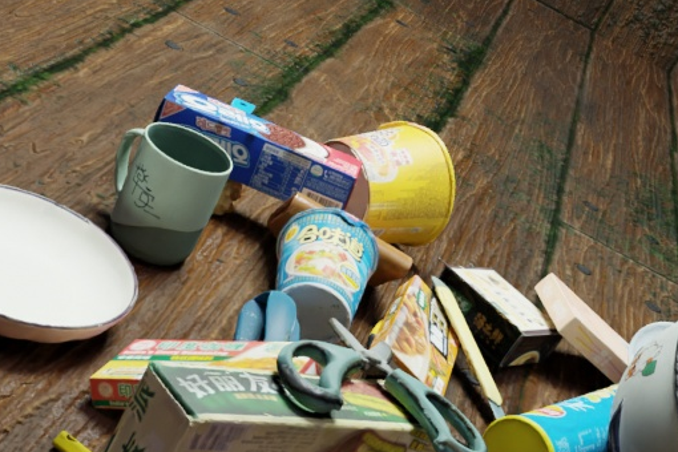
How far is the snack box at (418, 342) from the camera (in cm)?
113.3
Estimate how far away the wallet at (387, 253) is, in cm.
119.4
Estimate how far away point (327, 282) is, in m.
1.056
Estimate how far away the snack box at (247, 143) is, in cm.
120.8
